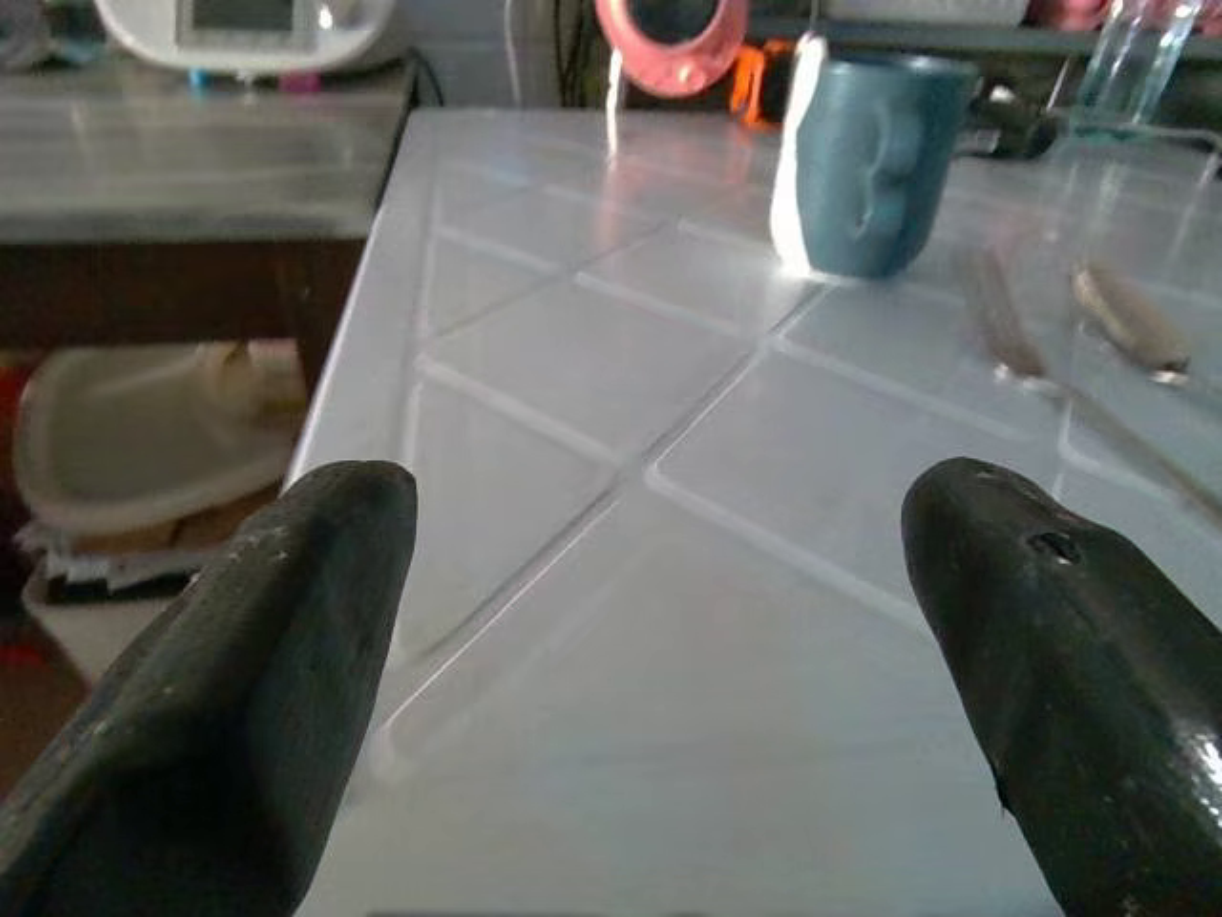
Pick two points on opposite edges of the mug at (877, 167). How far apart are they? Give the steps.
Real size ≈ 7.2 cm
Opposite edges: (782, 150), (944, 179)
Size in the image = √((944 − 782)² + (179 − 150)²) = 165 px
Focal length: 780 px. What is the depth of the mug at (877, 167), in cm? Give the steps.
Depth = focal length × real size / size in the image = 780 × 7.2 / 165 = 34.0 cm
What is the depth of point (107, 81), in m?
0.747
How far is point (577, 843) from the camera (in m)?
0.129
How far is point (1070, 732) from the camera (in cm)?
6.7
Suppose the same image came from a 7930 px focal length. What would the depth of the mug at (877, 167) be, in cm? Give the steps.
Depth = focal length × real size / size in the image = 7930 × 7.2 / 165 = 346.0 cm
